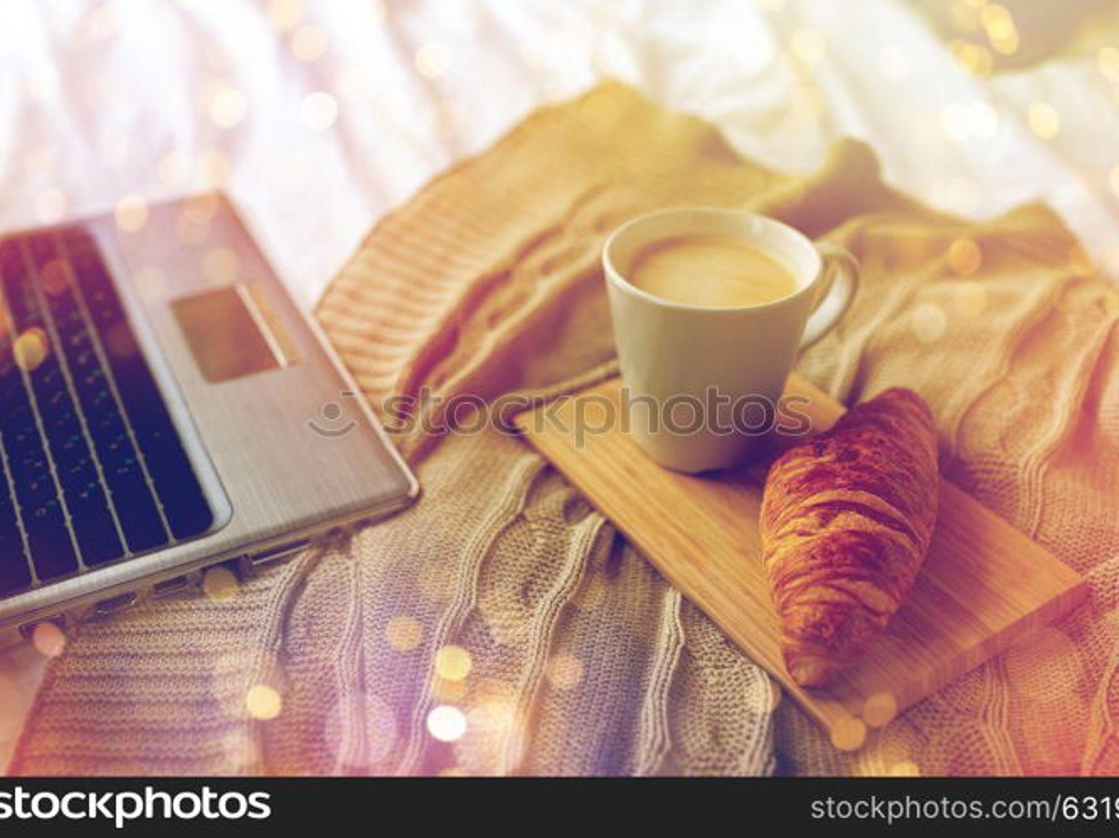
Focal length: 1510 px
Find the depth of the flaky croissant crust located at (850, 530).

Close to 57.4 cm.

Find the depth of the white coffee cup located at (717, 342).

Close to 62.5 cm.

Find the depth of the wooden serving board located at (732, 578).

Close to 62.1 cm.

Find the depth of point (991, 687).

Close to 58.3 cm.

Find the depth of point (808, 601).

Close to 56.4 cm.

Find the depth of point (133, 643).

Close to 60.3 cm.

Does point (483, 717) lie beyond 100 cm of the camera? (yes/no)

no

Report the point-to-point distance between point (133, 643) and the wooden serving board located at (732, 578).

It comes to 24.4 cm.

